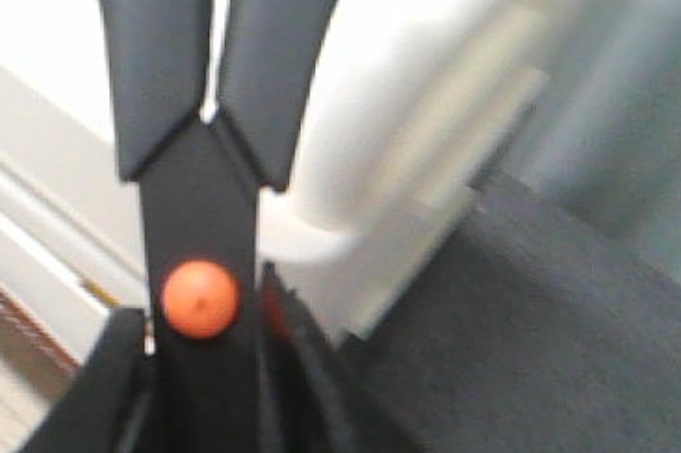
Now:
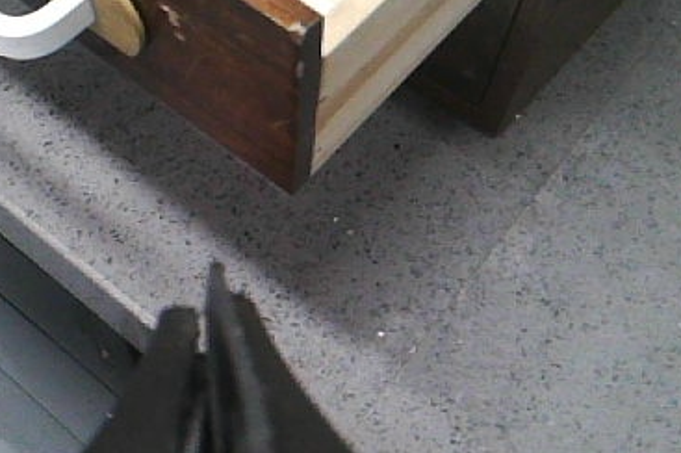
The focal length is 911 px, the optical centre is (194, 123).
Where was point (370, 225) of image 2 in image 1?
out of view
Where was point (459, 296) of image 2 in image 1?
out of view
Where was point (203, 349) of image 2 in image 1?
on the gripper
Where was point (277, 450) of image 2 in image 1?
on the gripper
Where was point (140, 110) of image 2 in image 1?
out of view
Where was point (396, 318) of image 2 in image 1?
out of view
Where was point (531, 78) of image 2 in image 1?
out of view
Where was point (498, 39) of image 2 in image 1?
out of view
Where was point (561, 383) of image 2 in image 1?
out of view
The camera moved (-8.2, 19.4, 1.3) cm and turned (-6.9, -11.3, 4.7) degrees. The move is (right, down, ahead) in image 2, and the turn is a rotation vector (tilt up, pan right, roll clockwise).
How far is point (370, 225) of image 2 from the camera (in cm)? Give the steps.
In image 1: out of view, so can't triangulate
Depth ≈ 39.7 cm
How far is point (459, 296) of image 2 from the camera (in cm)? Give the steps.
In image 1: out of view, so can't triangulate
Depth ≈ 37.7 cm
